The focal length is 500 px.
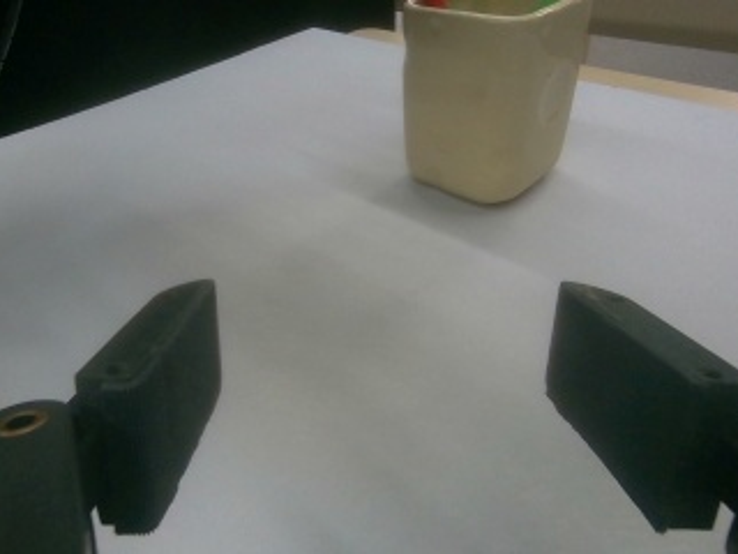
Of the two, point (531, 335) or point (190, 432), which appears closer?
point (190, 432)

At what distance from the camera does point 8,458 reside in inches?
2.14

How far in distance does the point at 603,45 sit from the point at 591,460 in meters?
1.822

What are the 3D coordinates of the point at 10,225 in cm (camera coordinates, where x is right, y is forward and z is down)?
(-25.0, 33.3, -3.6)

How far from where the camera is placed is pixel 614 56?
5.458 ft

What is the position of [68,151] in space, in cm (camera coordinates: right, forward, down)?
(-26.0, 41.5, -10.8)

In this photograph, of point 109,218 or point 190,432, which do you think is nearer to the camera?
point 190,432

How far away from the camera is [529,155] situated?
29.9cm

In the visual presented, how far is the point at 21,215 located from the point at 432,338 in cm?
30.3

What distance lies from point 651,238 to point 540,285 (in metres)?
0.077

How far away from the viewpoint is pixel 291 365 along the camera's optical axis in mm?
231

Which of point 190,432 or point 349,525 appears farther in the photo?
point 349,525

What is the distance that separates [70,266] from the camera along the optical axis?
0.966 ft

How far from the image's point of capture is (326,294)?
10.52 inches

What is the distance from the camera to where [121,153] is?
40.8 centimetres

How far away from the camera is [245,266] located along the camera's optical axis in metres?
0.287

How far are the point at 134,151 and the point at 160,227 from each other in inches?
5.01

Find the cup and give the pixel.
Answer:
(490, 98)
